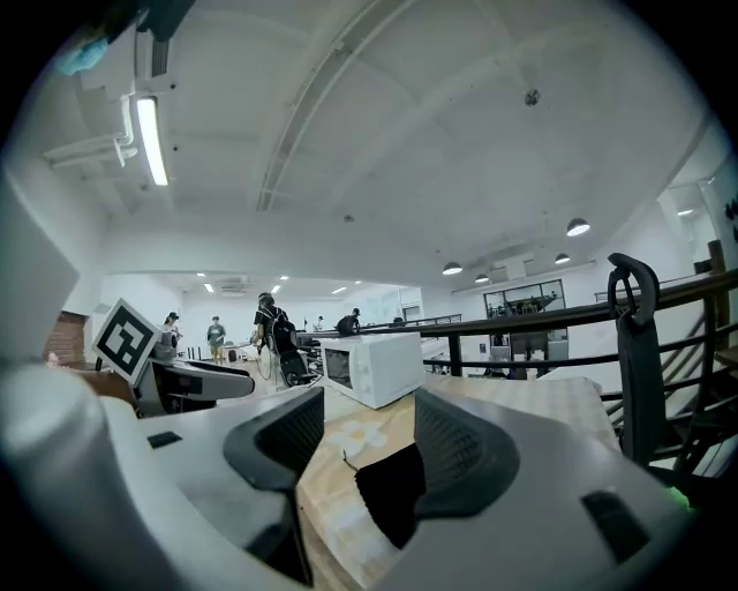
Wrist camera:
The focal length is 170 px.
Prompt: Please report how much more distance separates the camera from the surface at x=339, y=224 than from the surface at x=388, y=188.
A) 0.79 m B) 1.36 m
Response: A)

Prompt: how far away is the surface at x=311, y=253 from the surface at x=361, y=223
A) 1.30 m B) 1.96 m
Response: A)

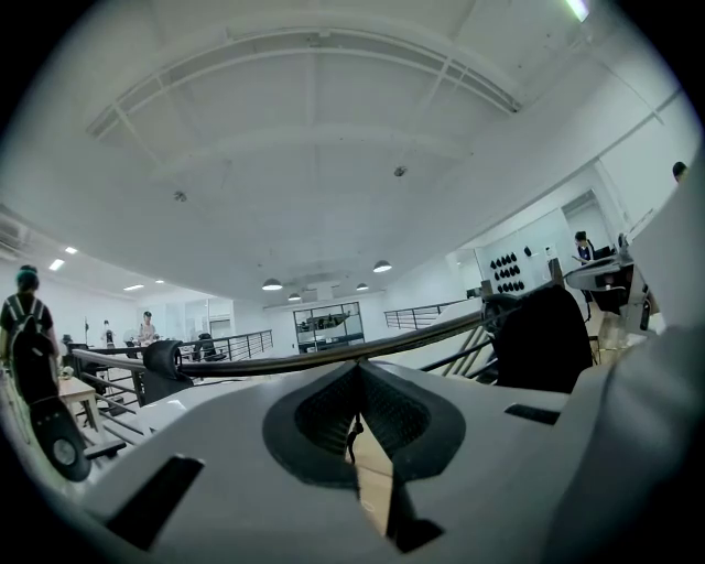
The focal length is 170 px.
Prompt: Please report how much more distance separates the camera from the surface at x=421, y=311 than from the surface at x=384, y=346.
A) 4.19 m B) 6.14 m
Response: A)

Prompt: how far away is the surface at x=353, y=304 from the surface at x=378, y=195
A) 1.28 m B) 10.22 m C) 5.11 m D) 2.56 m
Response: C)

